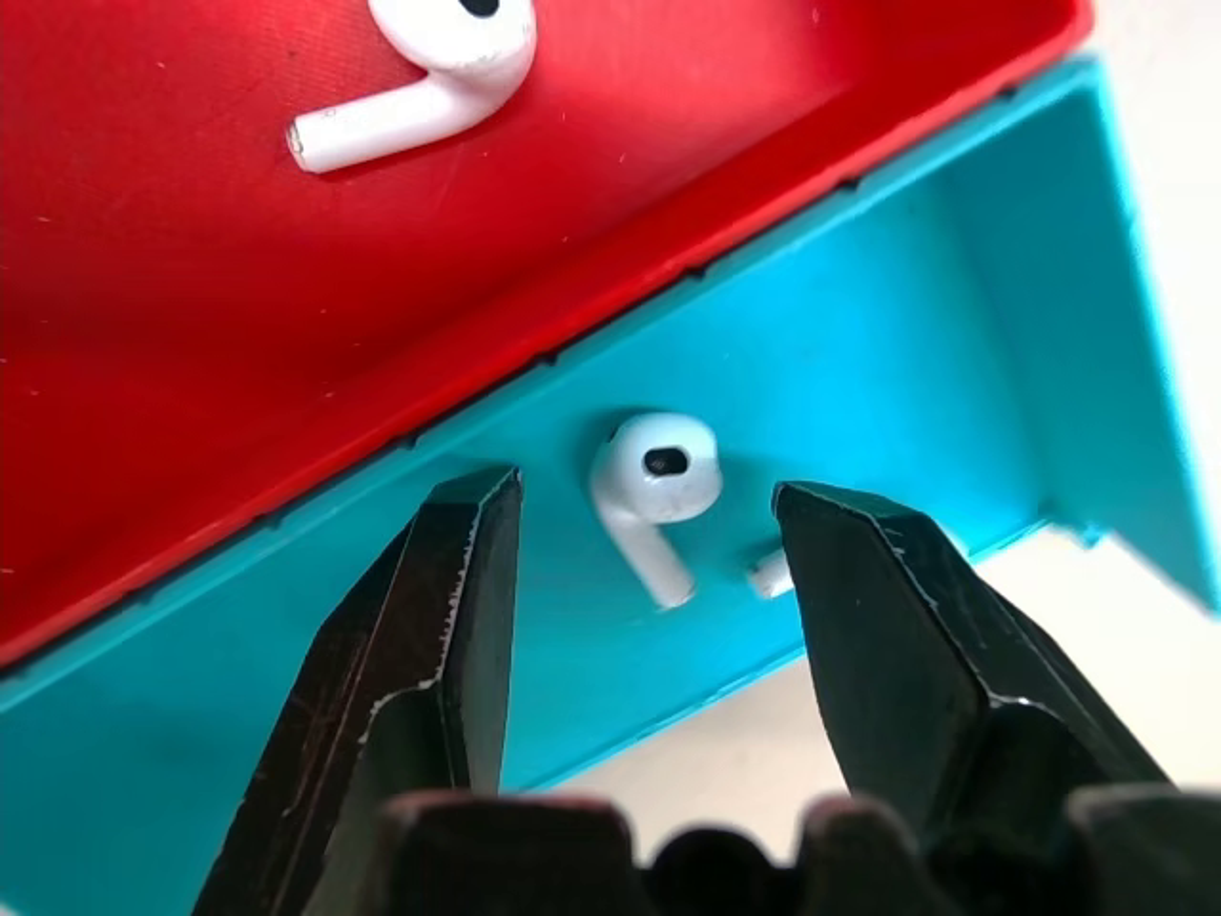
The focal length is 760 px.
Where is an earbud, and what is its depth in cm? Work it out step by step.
Location: (655, 476)
Edge pixels: (591, 489), (692, 516)
Size in the image = √((692 - 591)² + (516 - 489)²) = 105 px
Actual size ≈ 1.4 cm
Depth = focal length · actual size / size in the image = 760 · 1.4 / 105 = 10.1 cm
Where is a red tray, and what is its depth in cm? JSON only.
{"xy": [231, 323], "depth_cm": 9.9}
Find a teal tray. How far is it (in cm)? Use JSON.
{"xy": [935, 342], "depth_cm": 10.7}
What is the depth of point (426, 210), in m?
0.097
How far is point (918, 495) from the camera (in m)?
0.116
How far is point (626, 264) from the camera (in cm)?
8.1
